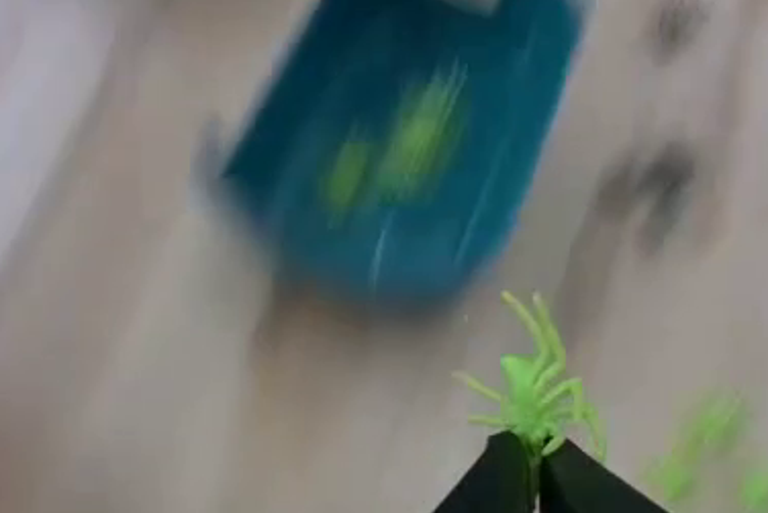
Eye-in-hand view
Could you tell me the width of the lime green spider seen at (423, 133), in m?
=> 0.026
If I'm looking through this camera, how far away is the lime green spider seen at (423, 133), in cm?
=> 28.3
